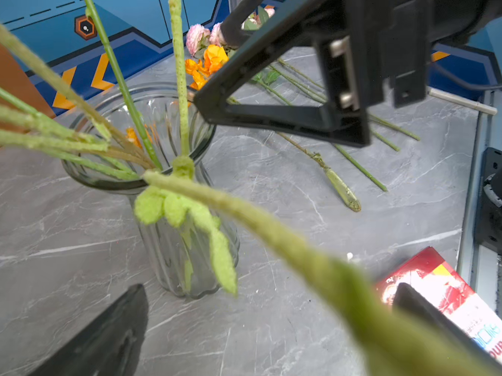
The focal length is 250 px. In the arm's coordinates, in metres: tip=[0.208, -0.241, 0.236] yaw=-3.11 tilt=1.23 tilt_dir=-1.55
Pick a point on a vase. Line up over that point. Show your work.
Vase: pixel (157, 100)
Spot straight below the gripper: (265, 370)
Gap right in the picture ≈ -0.091 m
Gap up in the picture ≈ 0.149 m
Picture right, in the arm's axes = (cos(yaw), sin(yaw)) = (cos(-3.11), sin(-3.11)) = (-1.000, -0.032)
Picture up, in the arm's axes = (-sin(yaw), cos(yaw)) = (0.032, -1.000)
Move = gap right × picture right + gap up × picture up = -0.091 × (-1.000, -0.032) + 0.149 × (0.032, -1.000) = (0.096, -0.146) m
Goal = tip + move = (0.208, -0.241) + (0.096, -0.146) = (0.304, -0.387) m
Length of the move = √(0.096² + (-0.146)²) = 0.175 m
Lined up before moving (within 0.02 m)? 0.175 ≥ 0.02, so no
